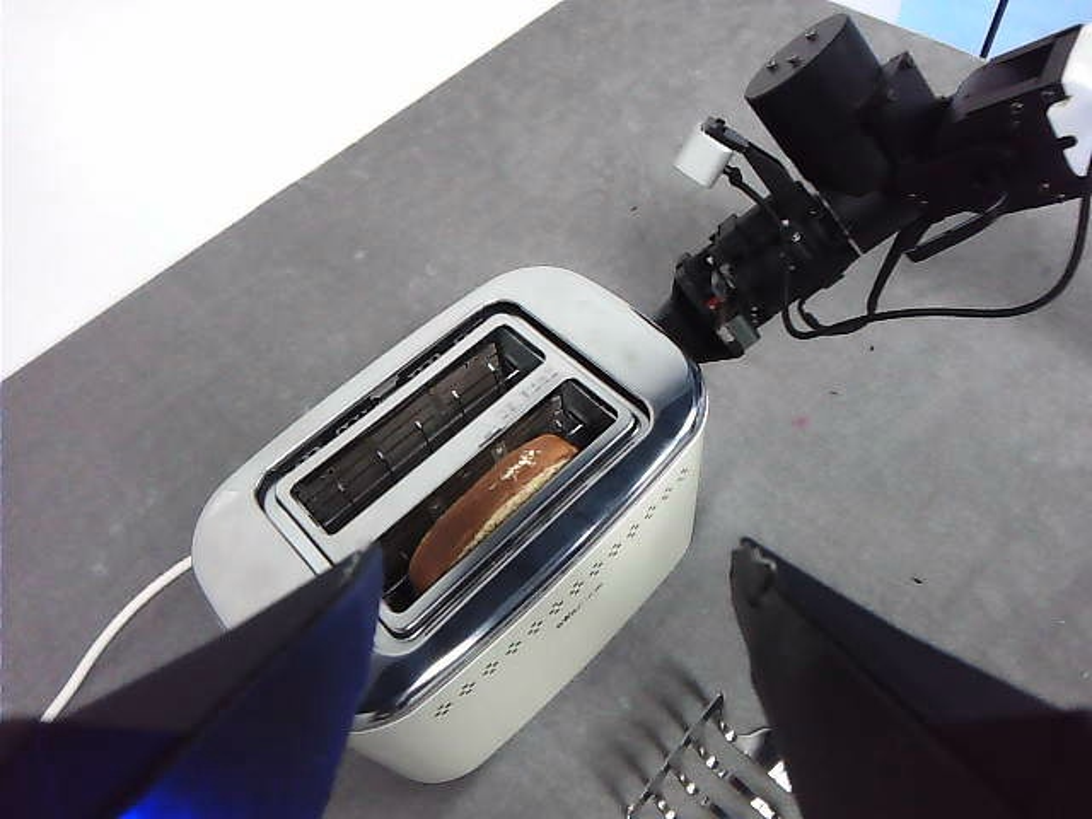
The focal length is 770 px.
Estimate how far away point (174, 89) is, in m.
0.65
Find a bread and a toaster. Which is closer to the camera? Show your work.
Bread: pixel (521, 473), depth: about 37.3 cm
Toaster: pixel (540, 354), depth: about 41.0 cm
Depths: 37.3 < 41.0
Closer to the camera: bread
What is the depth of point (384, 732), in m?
0.33
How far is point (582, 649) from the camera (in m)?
0.45
